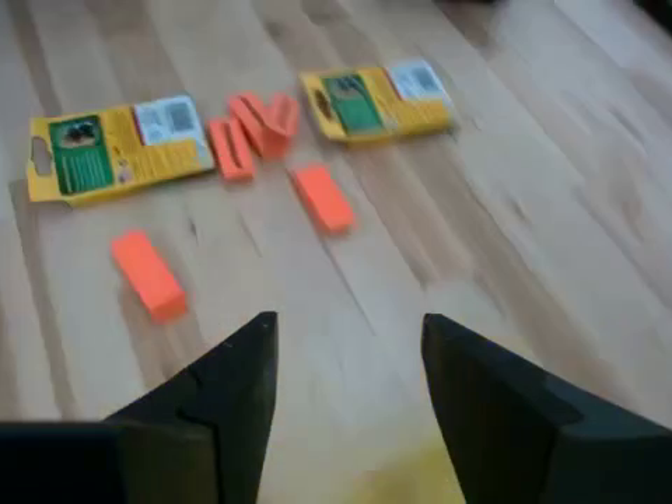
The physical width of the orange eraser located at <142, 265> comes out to 0.021 meters.
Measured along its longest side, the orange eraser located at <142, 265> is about 0.059 meters.
